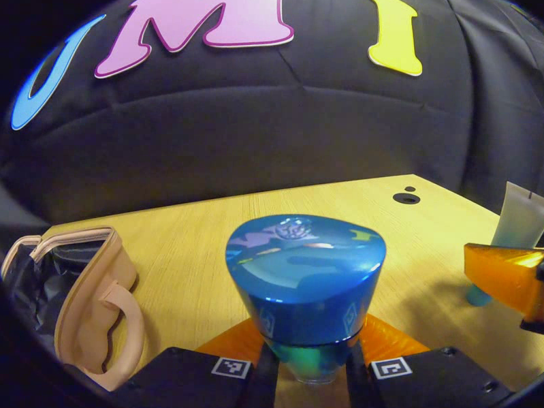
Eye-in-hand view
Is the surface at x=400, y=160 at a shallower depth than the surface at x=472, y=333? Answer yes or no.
No.
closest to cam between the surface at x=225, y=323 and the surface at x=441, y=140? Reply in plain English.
When the surface at x=225, y=323 and the surface at x=441, y=140 are compared by distance to the camera, the closer is the surface at x=225, y=323.
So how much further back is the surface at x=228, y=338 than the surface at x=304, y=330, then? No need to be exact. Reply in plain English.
Relative to the camera, the surface at x=228, y=338 is deeper than the surface at x=304, y=330 by 35 mm.
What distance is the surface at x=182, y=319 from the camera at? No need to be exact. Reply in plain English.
Seen from the camera, the surface at x=182, y=319 lies at a depth of 185 mm.
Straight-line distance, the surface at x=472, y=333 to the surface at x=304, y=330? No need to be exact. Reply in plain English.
Measured point to point, the surface at x=472, y=333 and the surface at x=304, y=330 are 184 mm apart.
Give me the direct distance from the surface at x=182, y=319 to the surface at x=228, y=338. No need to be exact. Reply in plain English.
The distance from the surface at x=182, y=319 to the surface at x=228, y=338 is 127 mm.
